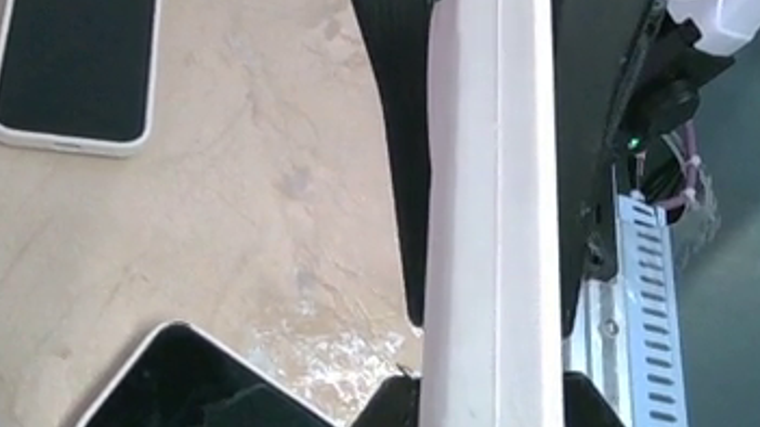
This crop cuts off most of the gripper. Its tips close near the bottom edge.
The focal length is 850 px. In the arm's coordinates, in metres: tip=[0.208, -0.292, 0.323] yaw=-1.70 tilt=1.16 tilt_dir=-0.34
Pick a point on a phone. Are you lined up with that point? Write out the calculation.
Phone: pixel (79, 22)
Where the gripper would land if it went straight down: (486, 421)
Offset right in the image ≈ -0.097 m
Offset up in the image ≈ 0.284 m
Image right, in the arm's axes = (cos(yaw), sin(yaw)) = (cos(-1.70), sin(-1.70)) = (-0.129, -0.992)
Image up, in the arm's axes = (-sin(yaw), cos(yaw)) = (0.992, -0.129)
Move = offset right · image right + offset up · image up = -0.097 · (-0.129, -0.992) + 0.284 · (0.992, -0.129) = (0.294, 0.060) m
Goal = tip + move = (0.208, -0.292) + (0.294, 0.060) = (0.502, -0.232) m
Distance to move = √(0.294² + 0.060²) = 0.300 m
Lined up (within 0.02 m)? 0.300 ≥ 0.02, so no
